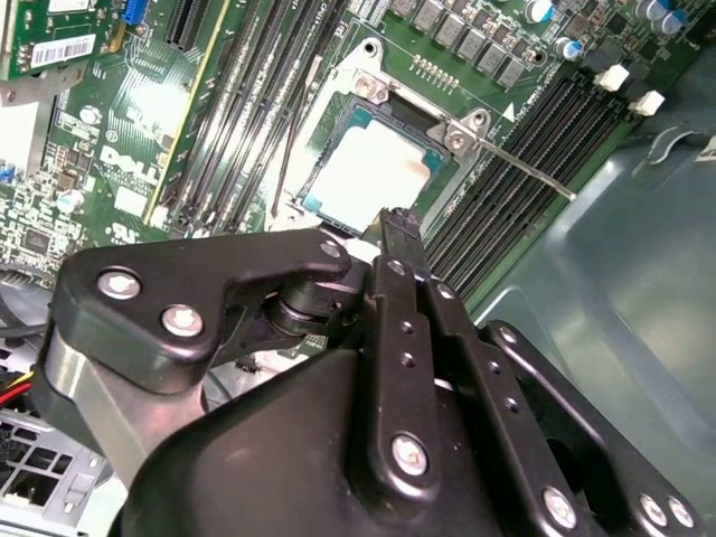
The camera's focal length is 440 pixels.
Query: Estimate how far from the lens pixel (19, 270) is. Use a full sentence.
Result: From the viewpoint of this photo, pixel (19, 270) is 233 millimetres away.
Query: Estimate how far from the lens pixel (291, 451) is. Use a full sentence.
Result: From the viewpoint of this photo, pixel (291, 451) is 63 millimetres away.
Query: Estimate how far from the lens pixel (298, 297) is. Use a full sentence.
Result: From the viewpoint of this photo, pixel (298, 297) is 108 millimetres away.
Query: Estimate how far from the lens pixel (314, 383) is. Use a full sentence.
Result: From the viewpoint of this photo, pixel (314, 383) is 78 millimetres away.
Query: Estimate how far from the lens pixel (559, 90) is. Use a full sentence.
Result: From the viewpoint of this photo, pixel (559, 90) is 184 millimetres away.
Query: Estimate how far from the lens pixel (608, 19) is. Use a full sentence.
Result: From the viewpoint of this photo, pixel (608, 19) is 173 millimetres away.
